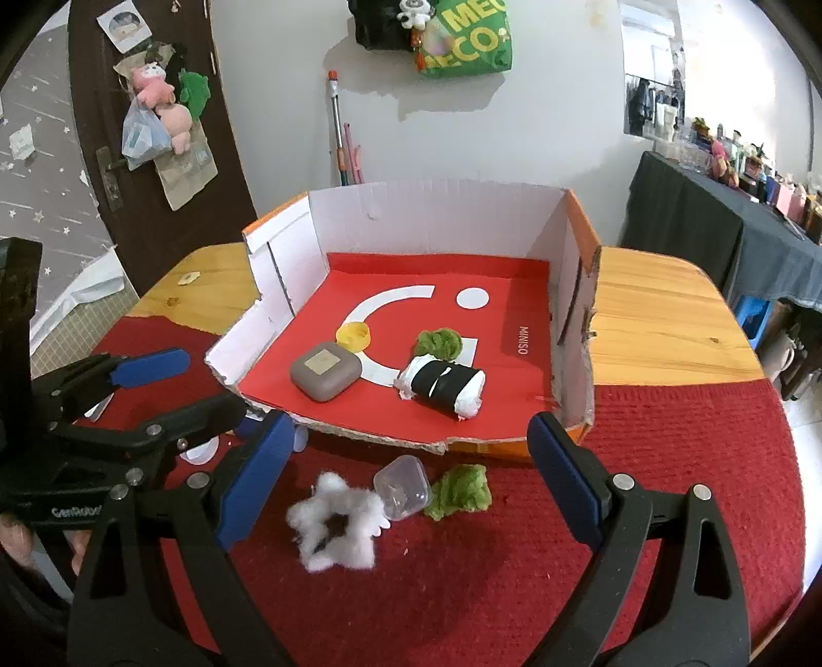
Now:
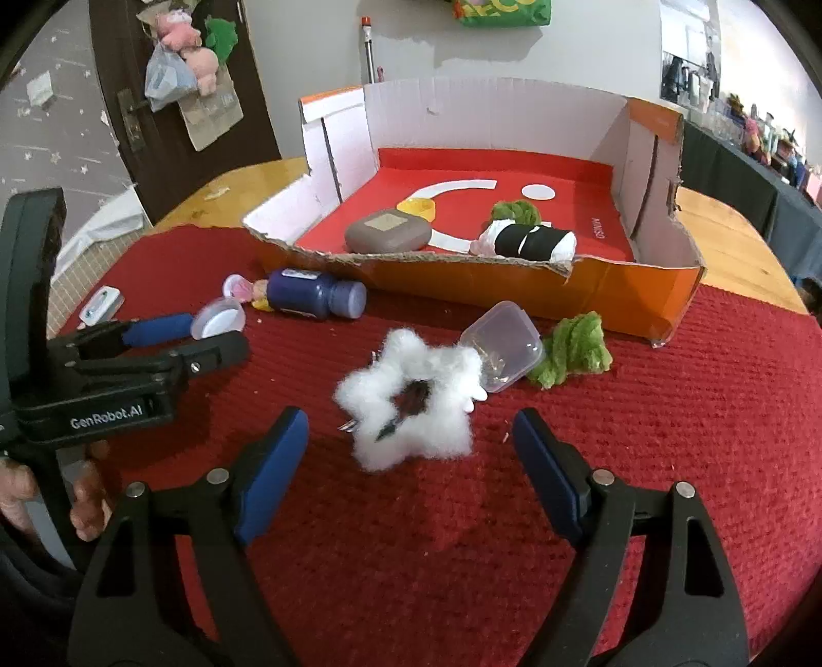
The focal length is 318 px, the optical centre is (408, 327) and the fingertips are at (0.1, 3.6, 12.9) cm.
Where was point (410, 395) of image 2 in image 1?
[336, 521]
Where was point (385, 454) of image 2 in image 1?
[319, 561]
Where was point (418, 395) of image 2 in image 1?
[341, 522]
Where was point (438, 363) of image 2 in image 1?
[351, 504]
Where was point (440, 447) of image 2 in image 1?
[353, 562]
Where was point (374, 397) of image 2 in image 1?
[311, 521]
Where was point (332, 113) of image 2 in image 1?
[277, 234]
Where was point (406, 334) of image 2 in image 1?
[332, 477]
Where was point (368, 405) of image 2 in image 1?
[307, 527]
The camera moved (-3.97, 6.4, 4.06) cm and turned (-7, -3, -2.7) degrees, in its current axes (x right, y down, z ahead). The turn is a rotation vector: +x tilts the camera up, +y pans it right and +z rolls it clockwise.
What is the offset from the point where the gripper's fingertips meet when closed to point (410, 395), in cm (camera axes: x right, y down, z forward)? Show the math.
Same point in image 1: (336, 521)
Lens distortion: too large to triangulate
Estimated depth ≈ 13.5 cm
Right of the camera = (x - centre x) · depth / focal length = (410 - 408) · 13.5 / 318 = 0.1 cm
Down from the camera = (y - centre y) · depth / focal length = (395 - 327) · 13.5 / 318 = 2.9 cm
From the fingertips = (right, down, depth) - fingertips = (0.1, 2.9, 13.5) - (0.1, 3.6, 12.9) = (0.0, -0.7, 0.6) cm
If I closed now, would that point be between the fingertips? maybe
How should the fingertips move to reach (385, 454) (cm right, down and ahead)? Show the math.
Same point in image 1: (319, 561)
Lens distortion: too large to triangulate
Estimated depth ≈ 11.7 cm
Right of the camera ≈ -0.9 cm
Down from the camera ≈ 5.0 cm
From the fingertips = (right, down, depth) - fingertips = (-0.9, 5.0, 11.7) - (0.1, 3.6, 12.9) = (-1.0, 1.4, -1.2) cm
If I closed now, would that point be between the fingertips? yes
